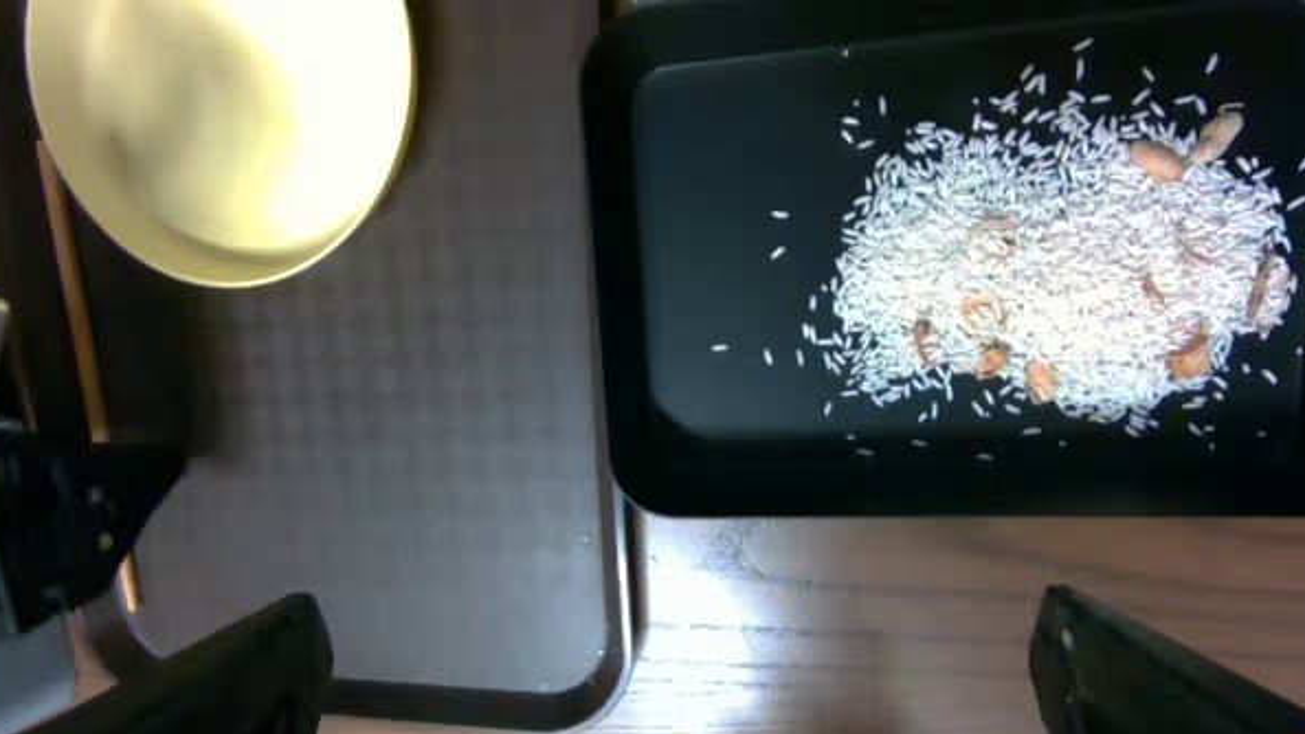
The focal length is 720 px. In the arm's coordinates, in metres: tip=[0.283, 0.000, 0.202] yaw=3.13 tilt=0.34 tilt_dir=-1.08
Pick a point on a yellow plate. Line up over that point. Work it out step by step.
Yellow plate: at (225, 106)
Where the gripper would land: (752, 409)
Gap right in the image ≈ -0.239 m
Gap up in the image ≈ 0.131 m
Image right, in the arm's axes = (cos(yaw), sin(yaw)) = (cos(3.13), sin(3.13)) = (-1.000, 0.012)
Image up, in the arm's axes = (-sin(yaw), cos(yaw)) = (-0.012, -1.000)
Move = gap right · image right + gap up · image up = -0.239 · (-1.000, 0.012) + 0.131 · (-0.012, -1.000) = (0.237, -0.134) m
New position = tip + move = (0.283, 0.000) + (0.237, -0.134) = (0.520, -0.134) m
Length of the move = √(0.237² + (-0.134)²) = 0.272 m
Lined up to begin with (within 0.02 m)? 0.272 ≥ 0.02, so no
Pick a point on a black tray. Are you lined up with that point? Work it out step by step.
Black tray: at (723, 80)
Where the gripper would land: (752, 409)
Gap right in the image ≈ -0.014 m
Gap up in the image ≈ 0.133 m
Image right, in the arm's axes = (cos(yaw), sin(yaw)) = (cos(3.13), sin(3.13)) = (-1.000, 0.012)
Image up, in the arm's axes = (-sin(yaw), cos(yaw)) = (-0.012, -1.000)
Move = gap right · image right + gap up · image up = -0.014 · (-1.000, 0.012) + 0.133 · (-0.012, -1.000) = (0.012, -0.133) m
New position = tip + move = (0.283, 0.000) + (0.012, -0.133) = (0.295, -0.133) m
Length of the move = √(0.012² + (-0.133)²) = 0.134 m
Lined up (within 0.02 m)? 0.134 ≥ 0.02, so no
